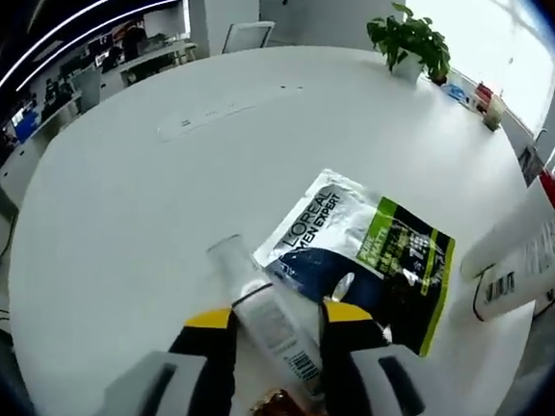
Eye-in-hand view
1. From the spot at 238,232, how far is the power strip near 224,112? Use cm. Digits only.
21.5
2. How much extra distance from the camera does the power strip near 224,112 have compared with the spot at 256,298? Use cm. Digits only.
18.5
3. depth of the spot at 415,66
Use cm. Digits only.
50.0
4. Camera-to-spot at 375,192 range? Use cm. Digits only.
18.5
